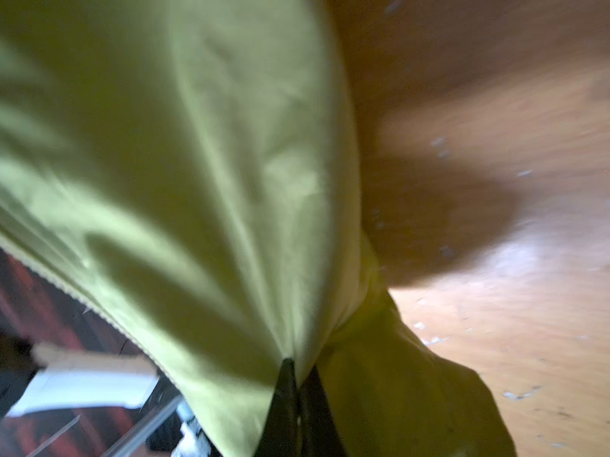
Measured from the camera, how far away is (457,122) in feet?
0.465

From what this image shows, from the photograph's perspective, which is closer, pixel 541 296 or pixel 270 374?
pixel 270 374

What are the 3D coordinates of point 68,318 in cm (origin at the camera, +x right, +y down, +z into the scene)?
(-61.3, 21.9, 63.9)

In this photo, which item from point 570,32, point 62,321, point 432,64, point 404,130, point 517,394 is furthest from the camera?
point 62,321

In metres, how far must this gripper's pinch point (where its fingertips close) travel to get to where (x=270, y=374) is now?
0.038

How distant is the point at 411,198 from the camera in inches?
6.81

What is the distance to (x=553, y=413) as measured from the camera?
0.176 meters

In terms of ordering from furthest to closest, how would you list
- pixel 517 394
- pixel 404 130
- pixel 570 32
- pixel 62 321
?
pixel 62 321
pixel 517 394
pixel 404 130
pixel 570 32

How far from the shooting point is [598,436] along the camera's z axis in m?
0.165

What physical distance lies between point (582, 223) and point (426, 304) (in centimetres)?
9.9

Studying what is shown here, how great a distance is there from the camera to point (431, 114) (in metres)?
0.147

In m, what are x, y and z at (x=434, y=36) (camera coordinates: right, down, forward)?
(0.066, -0.092, 0.133)

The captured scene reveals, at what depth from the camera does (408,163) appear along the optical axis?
0.165 m

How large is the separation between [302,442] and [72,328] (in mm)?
864

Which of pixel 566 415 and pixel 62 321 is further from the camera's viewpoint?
pixel 62 321

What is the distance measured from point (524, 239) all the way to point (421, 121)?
0.273 ft

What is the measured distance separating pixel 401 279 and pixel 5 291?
33.28 inches

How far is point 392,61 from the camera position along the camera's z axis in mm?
148

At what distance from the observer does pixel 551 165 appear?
0.417 feet

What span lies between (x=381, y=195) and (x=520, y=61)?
0.093m

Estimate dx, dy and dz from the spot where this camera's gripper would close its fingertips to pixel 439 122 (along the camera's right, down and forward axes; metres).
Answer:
(0.080, -0.106, 0.052)

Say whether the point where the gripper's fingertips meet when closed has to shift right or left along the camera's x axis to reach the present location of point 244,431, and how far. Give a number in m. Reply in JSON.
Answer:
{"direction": "left", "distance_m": 0.025}

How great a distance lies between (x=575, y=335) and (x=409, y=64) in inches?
6.72

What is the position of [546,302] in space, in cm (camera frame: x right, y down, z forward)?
(13.8, 4.0, 15.2)

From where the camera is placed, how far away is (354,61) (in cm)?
15.8

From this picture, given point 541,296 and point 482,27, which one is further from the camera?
point 541,296

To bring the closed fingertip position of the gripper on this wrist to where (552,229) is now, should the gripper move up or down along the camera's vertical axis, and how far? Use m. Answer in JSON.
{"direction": "up", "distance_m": 0.049}
